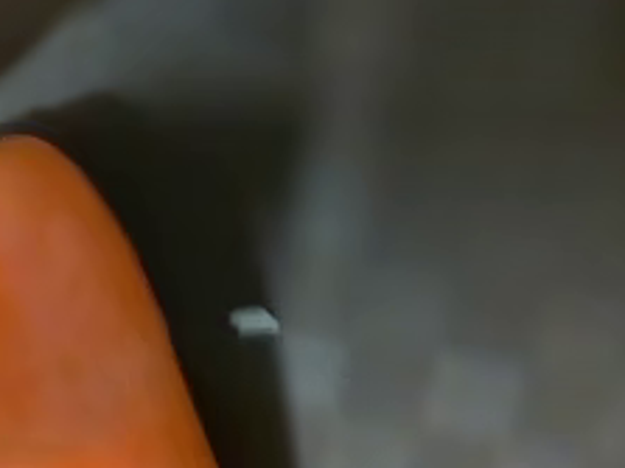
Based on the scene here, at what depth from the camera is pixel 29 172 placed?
10.4 cm

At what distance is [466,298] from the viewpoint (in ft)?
0.40

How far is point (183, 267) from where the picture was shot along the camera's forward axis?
0.12 metres

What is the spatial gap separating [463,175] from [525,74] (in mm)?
14

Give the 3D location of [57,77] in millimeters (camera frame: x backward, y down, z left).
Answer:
(-112, -19, 32)

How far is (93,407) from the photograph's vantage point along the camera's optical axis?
0.348 feet

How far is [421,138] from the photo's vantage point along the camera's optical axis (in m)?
0.12

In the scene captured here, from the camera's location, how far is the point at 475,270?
122 mm

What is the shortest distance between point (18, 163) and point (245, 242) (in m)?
0.03

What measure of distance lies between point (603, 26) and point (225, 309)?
58 mm

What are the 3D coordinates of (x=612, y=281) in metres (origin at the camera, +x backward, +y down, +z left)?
(-0.123, 0.007, -0.039)

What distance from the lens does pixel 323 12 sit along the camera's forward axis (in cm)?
11.1

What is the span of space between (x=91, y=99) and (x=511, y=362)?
6.6 cm

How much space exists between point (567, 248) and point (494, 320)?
13 millimetres

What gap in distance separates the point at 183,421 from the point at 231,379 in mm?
13

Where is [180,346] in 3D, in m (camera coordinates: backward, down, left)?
(-0.124, 0.016, 0.018)

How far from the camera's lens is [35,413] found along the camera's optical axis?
104mm

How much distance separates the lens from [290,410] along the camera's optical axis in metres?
0.13
